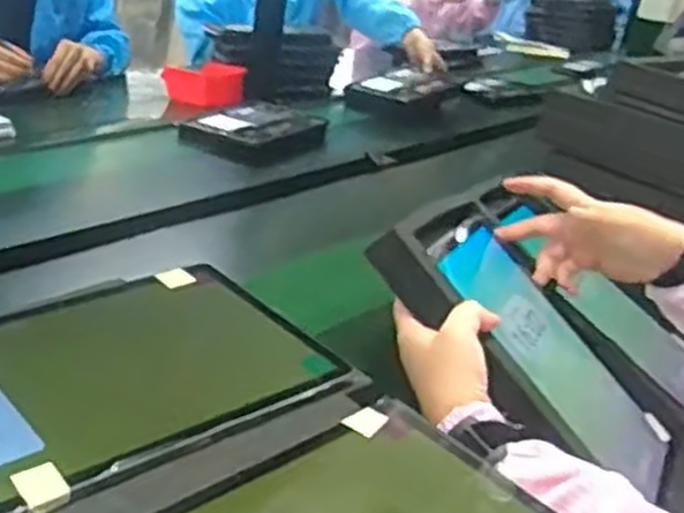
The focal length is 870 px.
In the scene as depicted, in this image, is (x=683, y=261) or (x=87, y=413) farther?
(x=683, y=261)

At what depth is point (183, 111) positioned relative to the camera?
5.191 ft

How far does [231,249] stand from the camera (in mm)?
1397

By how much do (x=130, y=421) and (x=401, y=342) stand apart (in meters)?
0.203

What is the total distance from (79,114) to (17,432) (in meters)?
1.140

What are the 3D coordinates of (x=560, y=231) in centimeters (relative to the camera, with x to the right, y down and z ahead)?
(18.3, -2.2, 78.5)

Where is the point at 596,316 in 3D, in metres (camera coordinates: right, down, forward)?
(0.250, 0.059, 0.925)

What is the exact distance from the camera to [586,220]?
751mm

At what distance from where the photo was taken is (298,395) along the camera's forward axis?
1.759ft

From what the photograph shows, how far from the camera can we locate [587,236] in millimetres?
772

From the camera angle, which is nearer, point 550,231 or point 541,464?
point 541,464

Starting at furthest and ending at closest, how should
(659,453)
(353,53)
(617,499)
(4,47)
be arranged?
1. (353,53)
2. (4,47)
3. (659,453)
4. (617,499)

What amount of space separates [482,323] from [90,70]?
117.8 cm

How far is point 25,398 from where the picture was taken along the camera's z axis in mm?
533

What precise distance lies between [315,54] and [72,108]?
496 millimetres

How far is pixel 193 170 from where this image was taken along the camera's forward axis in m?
1.361

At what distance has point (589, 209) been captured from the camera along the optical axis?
73.9 cm

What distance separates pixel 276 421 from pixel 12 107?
1102 millimetres

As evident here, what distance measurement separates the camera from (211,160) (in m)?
1.380

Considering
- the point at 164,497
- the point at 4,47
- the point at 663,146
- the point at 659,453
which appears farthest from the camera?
the point at 4,47

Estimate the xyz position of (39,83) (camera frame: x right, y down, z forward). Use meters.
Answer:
(-0.553, -0.318, 1.520)

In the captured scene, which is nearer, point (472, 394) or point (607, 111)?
point (472, 394)

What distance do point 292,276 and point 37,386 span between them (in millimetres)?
504
